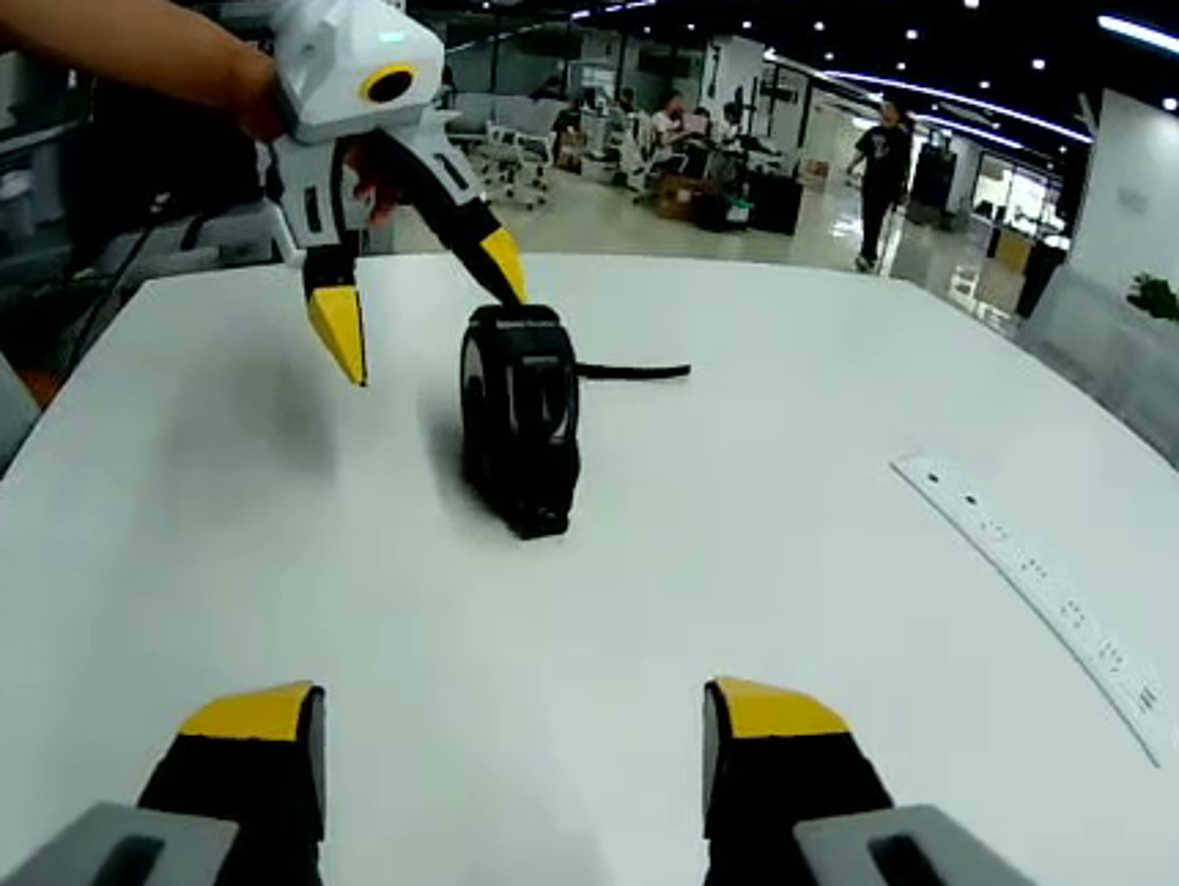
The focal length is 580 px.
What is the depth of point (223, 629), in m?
0.201
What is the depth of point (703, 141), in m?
4.464
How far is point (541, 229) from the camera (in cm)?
379.0
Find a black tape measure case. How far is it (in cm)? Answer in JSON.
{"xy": [519, 366], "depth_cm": 25.3}
